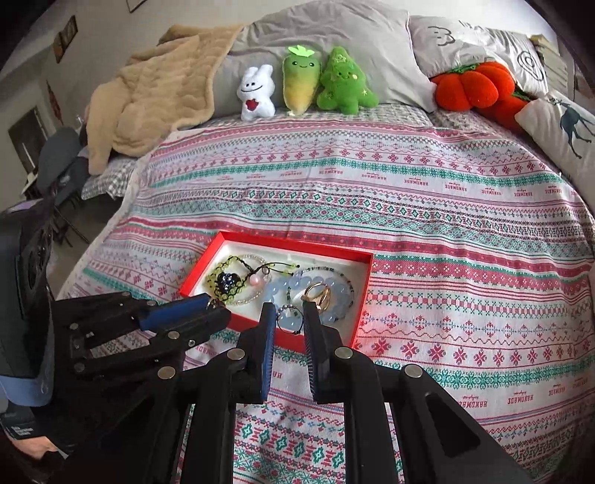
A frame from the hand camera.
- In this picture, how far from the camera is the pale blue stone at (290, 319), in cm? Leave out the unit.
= 19.9
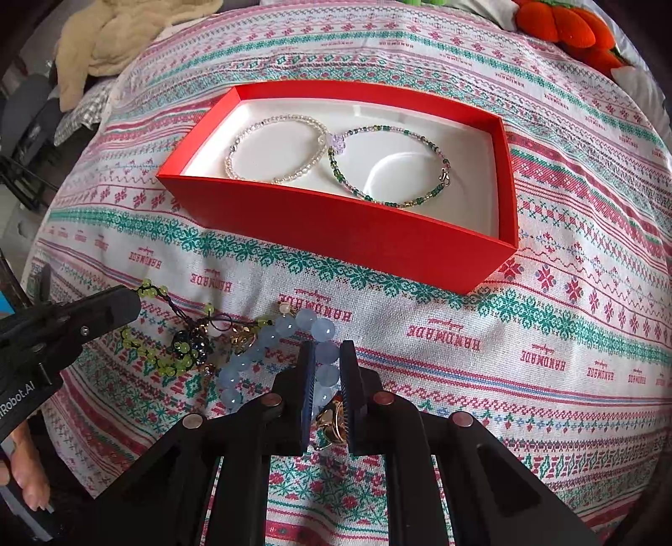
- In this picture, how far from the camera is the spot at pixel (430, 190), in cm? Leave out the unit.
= 11.5
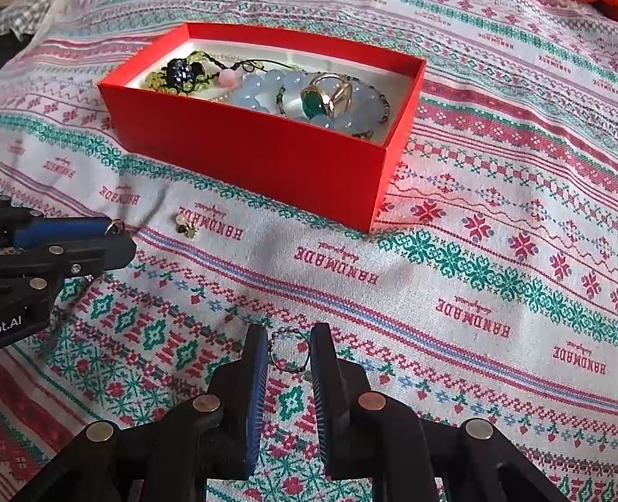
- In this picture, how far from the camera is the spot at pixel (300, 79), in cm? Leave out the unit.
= 18.3
